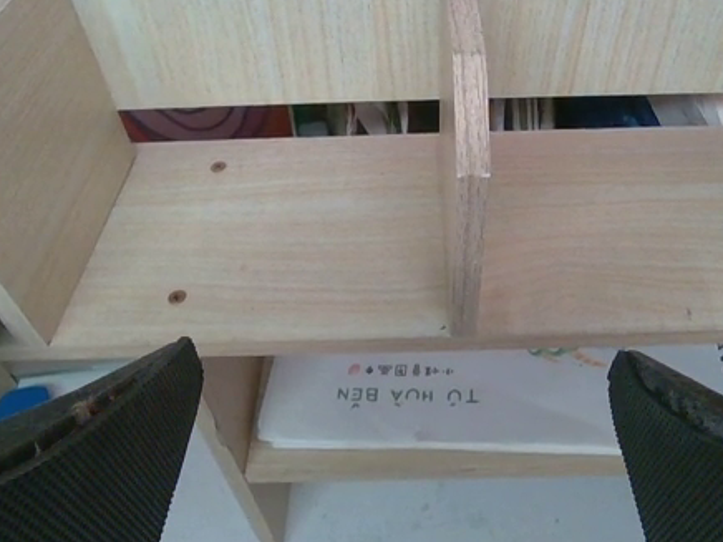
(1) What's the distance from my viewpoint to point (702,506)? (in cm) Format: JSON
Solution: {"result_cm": 9.9}
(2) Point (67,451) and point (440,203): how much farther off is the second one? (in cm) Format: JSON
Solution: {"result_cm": 24.1}
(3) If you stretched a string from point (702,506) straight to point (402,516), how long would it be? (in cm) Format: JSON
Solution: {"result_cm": 40.6}
